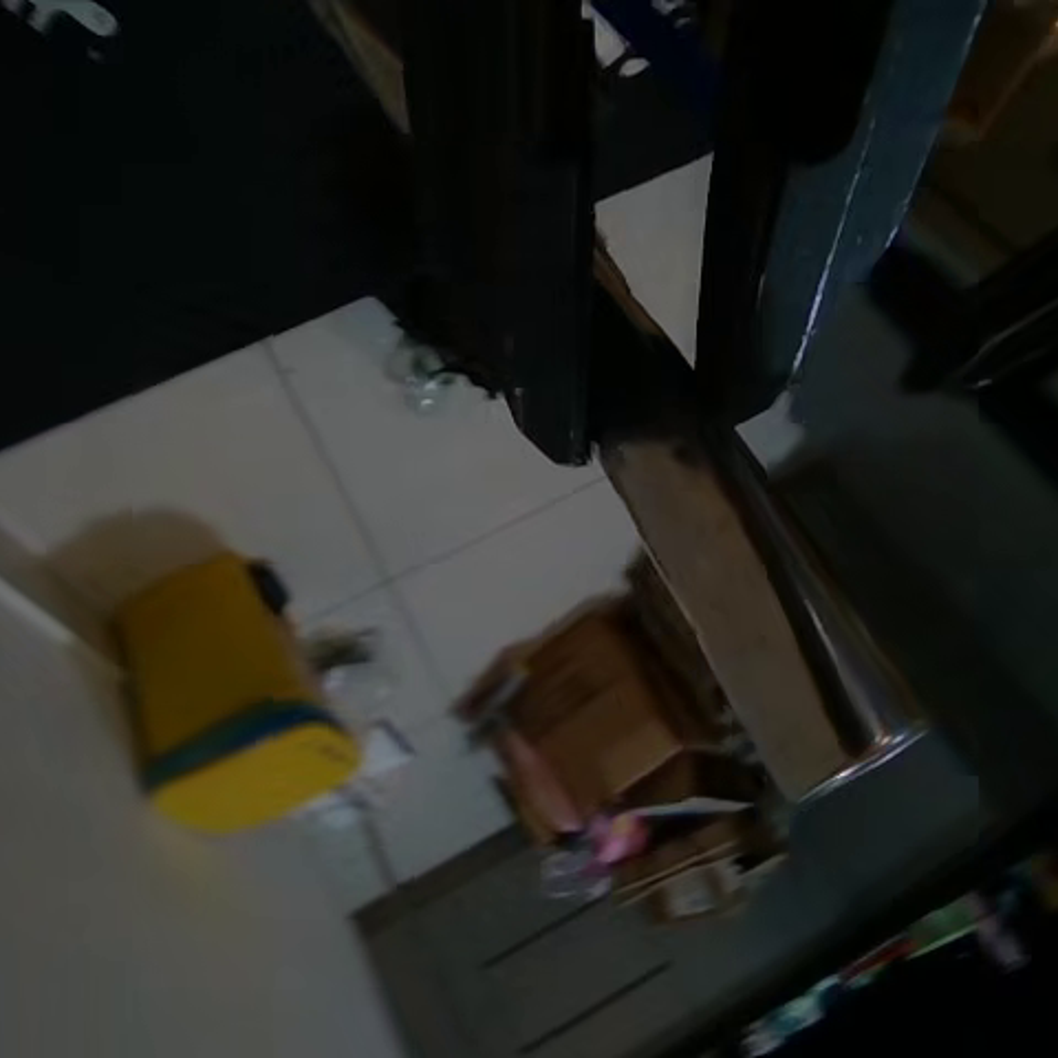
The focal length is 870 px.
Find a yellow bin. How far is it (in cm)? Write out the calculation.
Pixel: (239, 739)
Opposite edges: (137, 739), (300, 657)
Span in the image = √((300 − 137)² + (739 − 657)²) = 182 px
Actual span ≈ 19.3 cm
Depth = focal length × actual span ÷ span in the image = 870 × 19.3 ÷ 182 = 92.3 cm
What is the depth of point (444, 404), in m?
1.04
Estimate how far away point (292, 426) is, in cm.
95.2
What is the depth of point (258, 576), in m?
1.07
